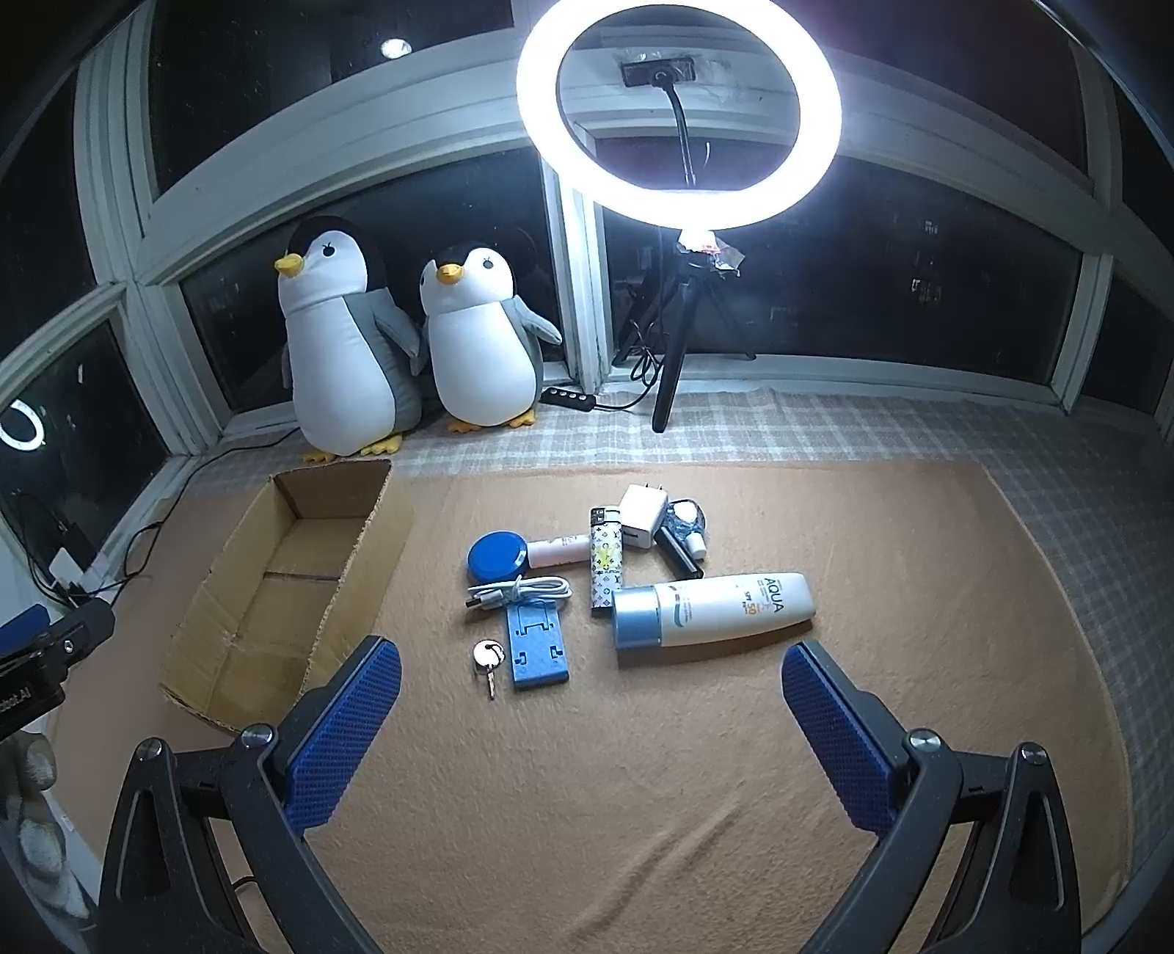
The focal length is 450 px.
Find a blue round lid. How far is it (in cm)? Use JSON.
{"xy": [499, 555], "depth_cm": 36.1}
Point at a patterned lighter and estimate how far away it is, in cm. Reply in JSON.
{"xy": [605, 518], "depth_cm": 35.5}
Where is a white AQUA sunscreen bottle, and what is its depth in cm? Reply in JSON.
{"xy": [719, 607], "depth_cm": 29.0}
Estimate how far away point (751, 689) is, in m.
0.270
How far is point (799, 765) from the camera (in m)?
0.226
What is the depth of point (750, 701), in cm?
26.4
